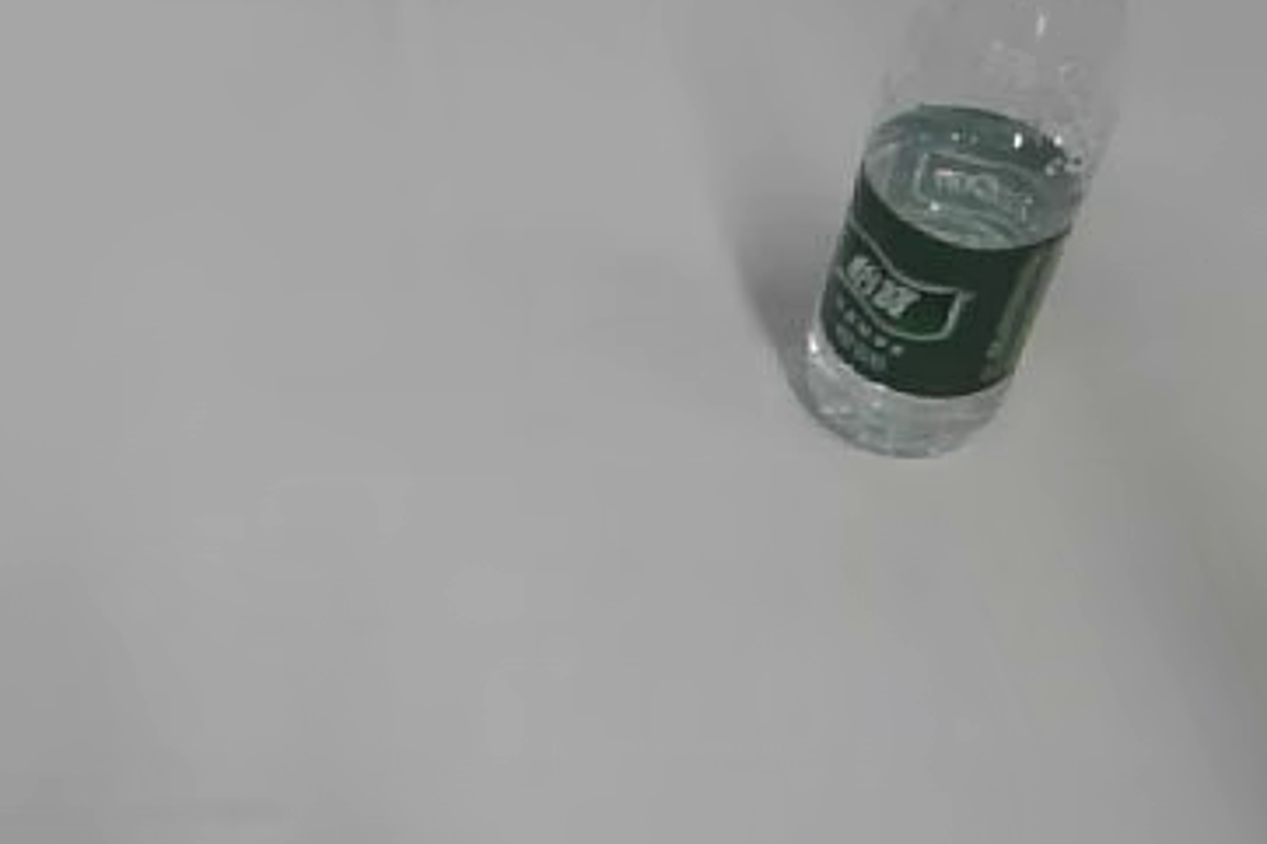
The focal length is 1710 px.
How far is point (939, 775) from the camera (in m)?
0.432
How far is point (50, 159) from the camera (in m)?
0.568
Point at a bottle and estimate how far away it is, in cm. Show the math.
Position in the image: (988, 138)
Edge pixels: (888, 98), (1086, 178)
Apparent size = sqrt((1086 - 888)^2 + (178 - 98)^2) = 214 px
Physical size ≈ 5.3 cm
Distance = focal length * physical size / apparent size = 1710 * 5.3 / 214 = 42.4 cm
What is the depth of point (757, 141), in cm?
60.3
